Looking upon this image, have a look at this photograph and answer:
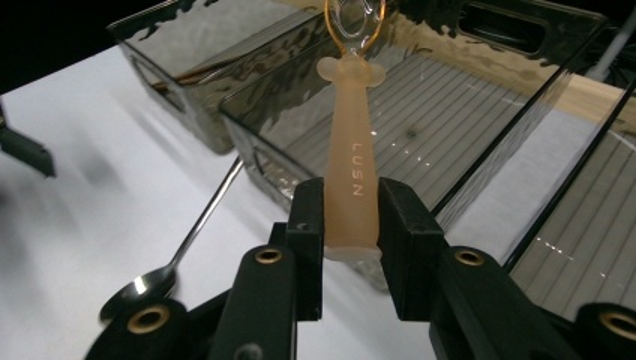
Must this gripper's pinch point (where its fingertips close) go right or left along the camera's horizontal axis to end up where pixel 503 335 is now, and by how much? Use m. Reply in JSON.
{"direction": "right", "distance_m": 0.019}

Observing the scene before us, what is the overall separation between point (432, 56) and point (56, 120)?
419 millimetres

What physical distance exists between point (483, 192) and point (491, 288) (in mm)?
210

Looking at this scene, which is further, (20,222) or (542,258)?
(20,222)

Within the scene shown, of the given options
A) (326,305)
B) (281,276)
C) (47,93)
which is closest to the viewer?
(281,276)

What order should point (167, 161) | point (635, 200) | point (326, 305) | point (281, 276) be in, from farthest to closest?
point (167, 161)
point (635, 200)
point (326, 305)
point (281, 276)

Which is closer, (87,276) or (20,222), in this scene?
(87,276)

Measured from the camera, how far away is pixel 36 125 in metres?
0.350

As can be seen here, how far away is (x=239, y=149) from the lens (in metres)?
0.238

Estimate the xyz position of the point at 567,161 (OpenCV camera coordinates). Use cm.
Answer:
(20.0, -1.6, 25.7)

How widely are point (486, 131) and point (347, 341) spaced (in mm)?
211

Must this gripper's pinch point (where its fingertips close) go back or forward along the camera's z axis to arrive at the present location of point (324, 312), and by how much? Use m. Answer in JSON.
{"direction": "forward", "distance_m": 0.090}

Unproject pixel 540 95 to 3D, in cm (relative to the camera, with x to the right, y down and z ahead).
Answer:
(14.0, -5.4, 20.2)

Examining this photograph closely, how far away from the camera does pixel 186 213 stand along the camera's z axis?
259 mm

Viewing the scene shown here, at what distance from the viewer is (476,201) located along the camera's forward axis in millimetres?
241

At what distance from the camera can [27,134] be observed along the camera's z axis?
341mm

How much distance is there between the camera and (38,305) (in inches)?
8.81

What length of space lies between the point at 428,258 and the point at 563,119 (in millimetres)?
296

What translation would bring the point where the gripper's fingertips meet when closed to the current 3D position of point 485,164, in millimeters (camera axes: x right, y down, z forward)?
(86, -18, 71)

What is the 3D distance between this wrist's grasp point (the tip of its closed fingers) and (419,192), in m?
0.154

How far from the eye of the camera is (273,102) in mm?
256

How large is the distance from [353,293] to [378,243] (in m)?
0.128

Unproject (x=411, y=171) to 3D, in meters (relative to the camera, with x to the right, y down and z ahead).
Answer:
(0.077, -0.008, 0.264)

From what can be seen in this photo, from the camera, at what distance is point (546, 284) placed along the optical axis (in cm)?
20.0

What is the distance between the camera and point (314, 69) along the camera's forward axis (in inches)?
10.68

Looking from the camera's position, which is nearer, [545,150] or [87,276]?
[87,276]

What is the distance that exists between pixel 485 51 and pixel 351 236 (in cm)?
31.7
